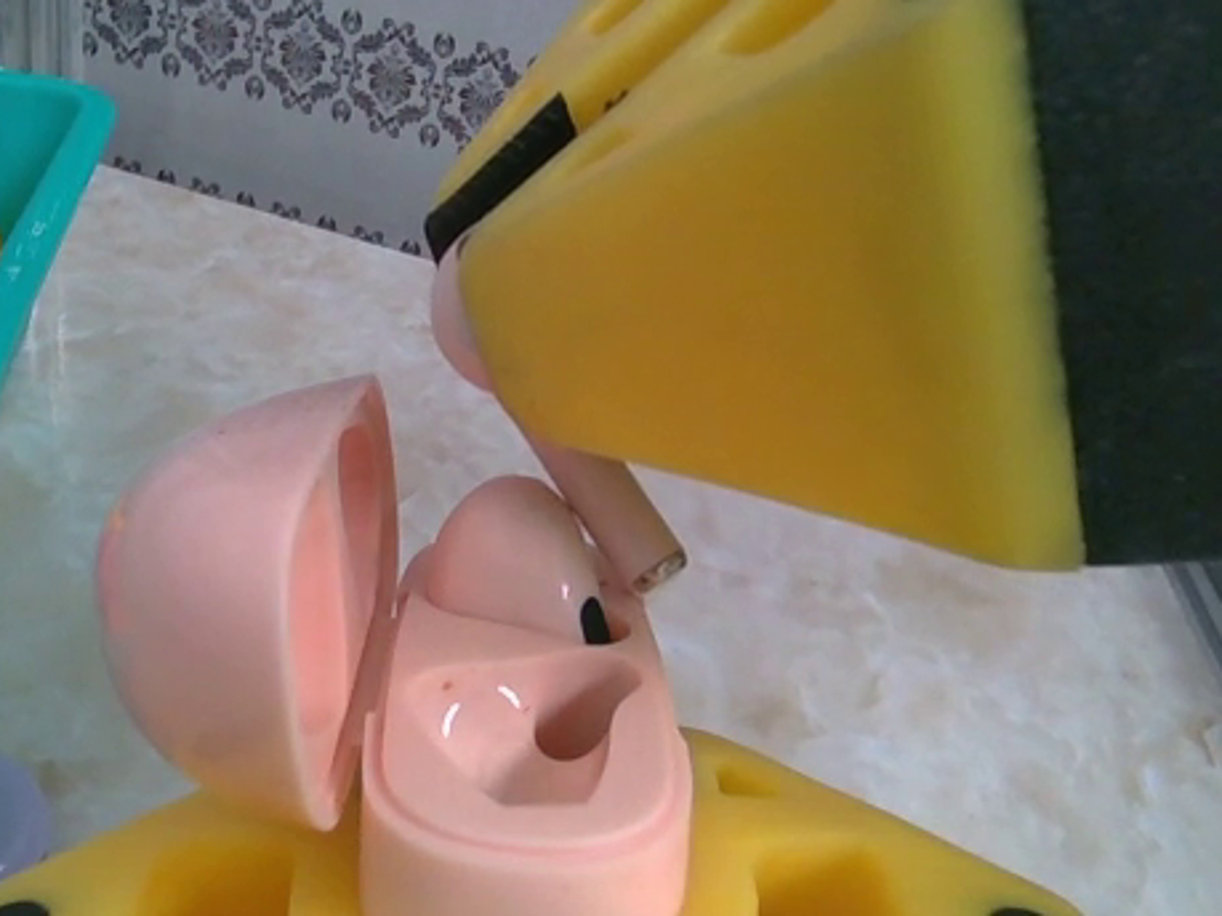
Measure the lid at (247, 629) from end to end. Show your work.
Real size ≈ 2.6 cm
Edges: (247, 408), (247, 810)
Apparent size = 810 - 408 = 402 px
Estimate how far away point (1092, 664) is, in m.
0.395
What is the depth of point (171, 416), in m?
0.418
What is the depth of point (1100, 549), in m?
0.061
